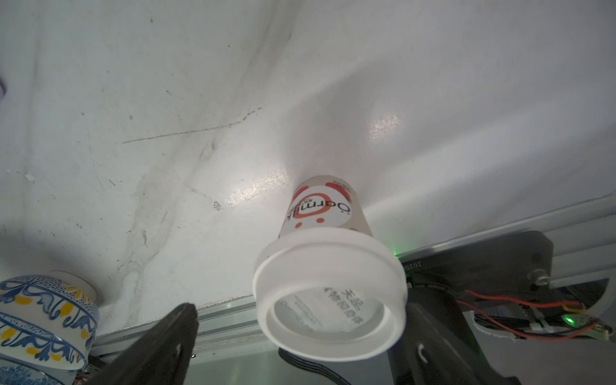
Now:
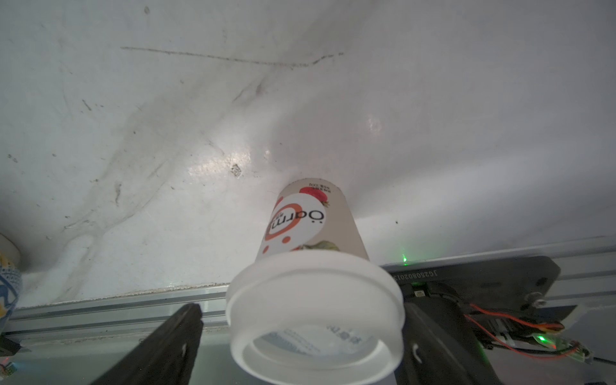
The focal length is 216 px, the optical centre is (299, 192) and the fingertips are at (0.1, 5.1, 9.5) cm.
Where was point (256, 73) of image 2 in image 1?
[208, 136]
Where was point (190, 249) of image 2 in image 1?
[205, 272]
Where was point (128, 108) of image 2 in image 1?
[136, 178]
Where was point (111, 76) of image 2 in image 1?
[121, 161]
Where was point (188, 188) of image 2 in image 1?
[189, 225]
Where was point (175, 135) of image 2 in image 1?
[169, 190]
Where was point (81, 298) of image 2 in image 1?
[141, 322]
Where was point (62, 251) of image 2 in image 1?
[120, 286]
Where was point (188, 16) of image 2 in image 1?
[155, 114]
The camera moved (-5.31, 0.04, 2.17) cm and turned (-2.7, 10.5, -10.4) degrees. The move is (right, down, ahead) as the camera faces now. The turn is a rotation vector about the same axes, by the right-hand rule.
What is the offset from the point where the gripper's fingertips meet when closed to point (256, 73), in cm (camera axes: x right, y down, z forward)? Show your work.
In image 1: (208, 136)
Lens distortion: small
Corrected for the turn = (208, 136) rotated by (2.7, -10.5, 10.4) degrees = (170, 98)
Shift in x = 170 - 256 = -86 px
Pixels from centre = 170 - 299 = -129 px
Depth = (focal length * move right - pixels from centre * move ahead) / shift = (216 * (-5.31) - (-129) * 2.17) / (-86) = (-1146.96 - (-279.93)) / (-86) = -867.03 / (-86) = 10.1 cm
Right of the camera ~ -2.0 cm
Down from the camera ~ -5.2 cm
Offset = (right, down, depth) - fingertips = (-2.0, -5.2, 10.1) - (0.1, 5.1, 9.5) = (-2.1, -10.3, 0.6) cm
If I closed now, would that point be between the fingertips? no
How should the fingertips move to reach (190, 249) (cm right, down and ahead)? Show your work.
In image 1: (205, 272)
Lens distortion: small
Corrected for the turn = (205, 272) rotated by (2.7, -10.5, 10.4) degrees = (141, 245)
Shift in x = 141 - 190 = -49 px
Pixels from centre = 141 - 299 = -158 px
Depth = (focal length * move right - pixels from centre * move ahead) / shift = (216 * (-5.31) - (-158) * 2.17) / (-49) = (-1146.96 - (-342.86)) / (-49) = -804.1 / (-49) = 16.4 cm
Right of the camera ~ -8.2 cm
Down from the camera ~ 4.1 cm
Offset = (right, down, depth) - fingertips = (-8.2, 4.1, 16.4) - (0.1, 5.1, 9.5) = (-8.3, -1.0, 6.9) cm
If I closed now, would that point be between the fingertips? no
